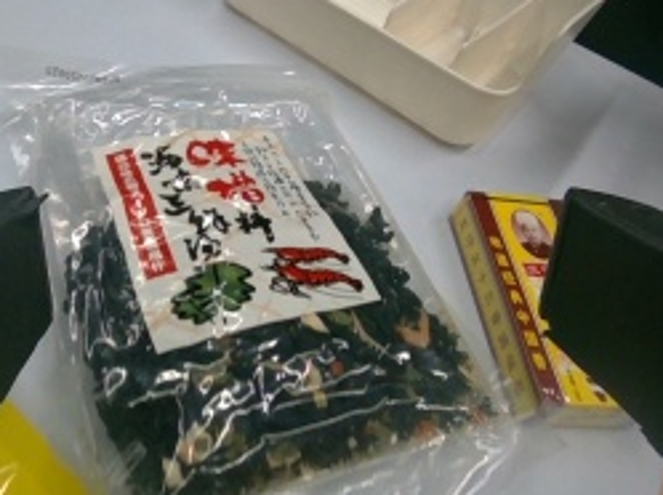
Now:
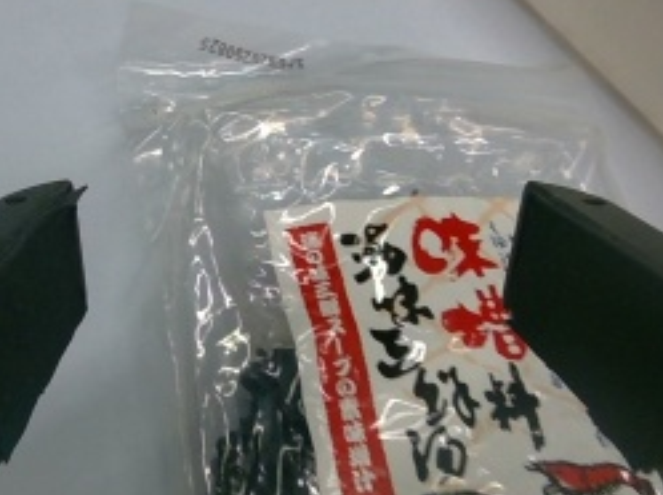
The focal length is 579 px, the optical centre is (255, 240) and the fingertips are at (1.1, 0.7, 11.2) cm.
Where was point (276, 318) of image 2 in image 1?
[101, 199]
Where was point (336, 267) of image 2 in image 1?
[137, 168]
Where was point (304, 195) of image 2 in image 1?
[116, 139]
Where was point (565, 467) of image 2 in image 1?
[288, 249]
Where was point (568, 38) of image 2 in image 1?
[303, 49]
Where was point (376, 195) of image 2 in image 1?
[164, 134]
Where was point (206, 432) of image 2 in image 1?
[61, 254]
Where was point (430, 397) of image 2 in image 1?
[198, 222]
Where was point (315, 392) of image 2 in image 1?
[125, 227]
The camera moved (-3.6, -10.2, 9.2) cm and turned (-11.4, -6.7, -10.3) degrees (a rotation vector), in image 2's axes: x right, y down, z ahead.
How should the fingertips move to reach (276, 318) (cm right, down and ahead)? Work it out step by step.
Match in image 1: (101, 199)
Lens distortion: small
With the camera's turn undone = (101, 199) rotated by (11.4, 6.7, 10.3) degrees = (187, 61)
Parallax in y = 61 - 318 = -257 px
Pixels from centre = 61 - 240 = -179 px
Depth = (focal length × move down - pixels from centre × move ahead) / parallax = (579 × (-10.2) - (-179) × 9.2) / (-257) = (-5905.8 - (-1646.8)) / (-257) = -4259 / (-257) = 16.6 cm
Right of the camera = (x - centre x) × depth / focal length = (276 - 255) × 16.6 / 579 = 0.6 cm
Down from the camera = (y - centre y) × depth / focal length = (318 - 240) × 16.6 / 579 = 2.2 cm
From the fingertips = (right, down, depth) - fingertips = (0.6, 2.2, 16.6) - (1.1, 0.7, 11.2) = (-0.5, 1.5, 5.4) cm
Would closing now pinch that exact spot? no
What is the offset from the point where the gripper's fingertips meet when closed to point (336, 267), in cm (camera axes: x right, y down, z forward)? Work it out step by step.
Match in image 1: (137, 168)
Lens distortion: small
With the camera's turn undone = (137, 168) rotated by (11.4, 6.7, 10.3) degrees = (228, 34)
Parallax in y = 34 - 267 = -233 px
Pixels from centre = 34 - 240 = -206 px
Depth = (focal length × move down - pixels from centre × move ahead) / parallax = (579 × (-10.2) - (-206) × 9.2) / (-233) = (-5905.8 - (-1895.2)) / (-233) = -4010.6 / (-233) = 17.2 cm
Right of the camera = (x - centre x) × depth / focal length = (336 - 255) × 17.2 / 579 = 2.4 cm
Down from the camera = (y - centre y) × depth / focal length = (267 - 240) × 17.2 / 579 = 0.8 cm
From the fingertips = (right, down, depth) - fingertips = (2.4, 0.8, 17.2) - (1.1, 0.7, 11.2) = (1.3, 0.1, 6.0) cm
Would closing now pinch that exact spot? no
